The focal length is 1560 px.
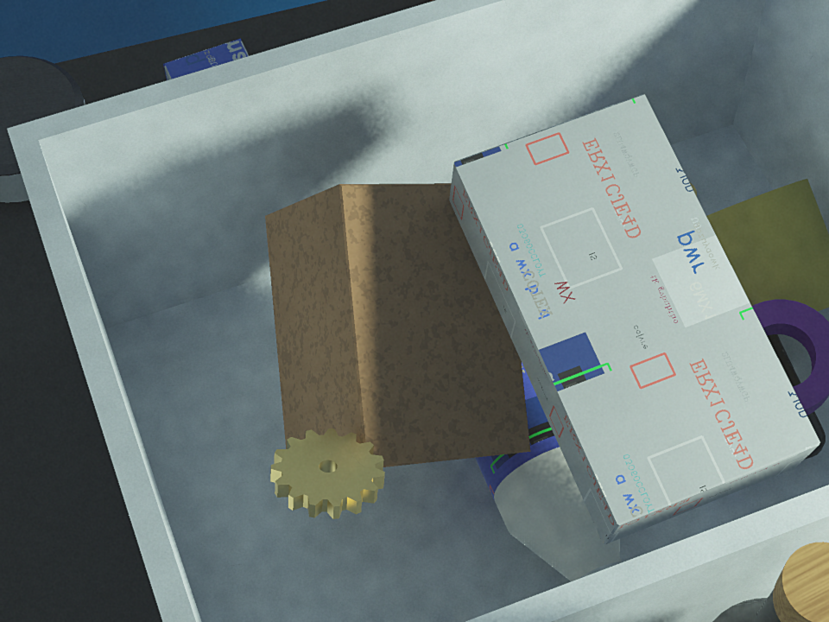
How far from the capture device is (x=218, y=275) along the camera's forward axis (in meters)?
0.839

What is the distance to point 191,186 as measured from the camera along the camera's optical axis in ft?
2.515

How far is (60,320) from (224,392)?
0.338 feet

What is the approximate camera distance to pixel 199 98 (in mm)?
715

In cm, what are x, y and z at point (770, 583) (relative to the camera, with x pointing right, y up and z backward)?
(14.8, -11.3, -65.0)

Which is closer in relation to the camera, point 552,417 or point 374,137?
point 552,417

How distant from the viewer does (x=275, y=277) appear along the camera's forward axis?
748 mm

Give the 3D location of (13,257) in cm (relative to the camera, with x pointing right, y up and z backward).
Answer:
(-22.3, 3.0, -86.9)

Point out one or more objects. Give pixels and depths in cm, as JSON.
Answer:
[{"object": "cylinder", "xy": [777, 245], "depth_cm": 76.9}]

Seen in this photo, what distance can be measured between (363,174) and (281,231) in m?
0.089

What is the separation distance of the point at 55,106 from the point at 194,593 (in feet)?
0.964

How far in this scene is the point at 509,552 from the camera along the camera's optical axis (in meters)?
0.773

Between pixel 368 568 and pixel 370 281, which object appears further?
pixel 368 568

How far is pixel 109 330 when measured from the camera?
0.841 metres

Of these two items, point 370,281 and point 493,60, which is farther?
point 493,60

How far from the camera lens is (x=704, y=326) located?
25.55 inches

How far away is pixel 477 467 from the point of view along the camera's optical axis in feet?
2.615

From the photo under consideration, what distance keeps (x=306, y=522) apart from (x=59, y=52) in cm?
118.8
